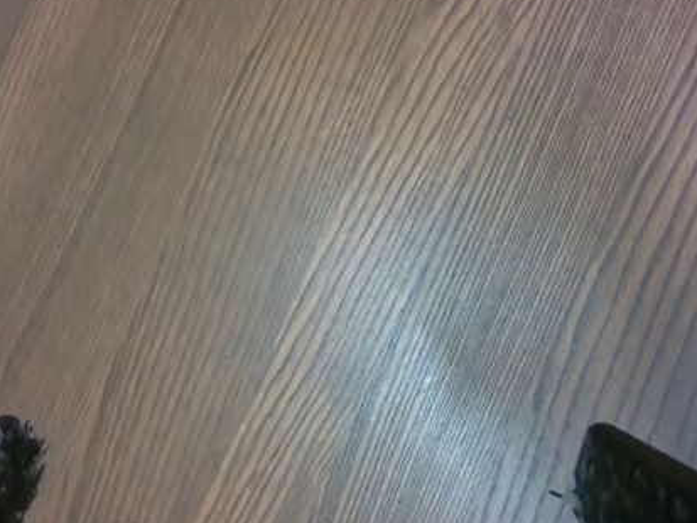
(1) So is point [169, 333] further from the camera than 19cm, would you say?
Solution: yes
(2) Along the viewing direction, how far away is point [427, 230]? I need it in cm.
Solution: 37.2cm
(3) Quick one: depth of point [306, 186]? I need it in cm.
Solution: 40.0cm
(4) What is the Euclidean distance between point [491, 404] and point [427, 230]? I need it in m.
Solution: 0.118m
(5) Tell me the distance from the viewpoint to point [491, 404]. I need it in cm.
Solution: 34.9cm
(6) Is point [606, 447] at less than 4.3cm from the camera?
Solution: no
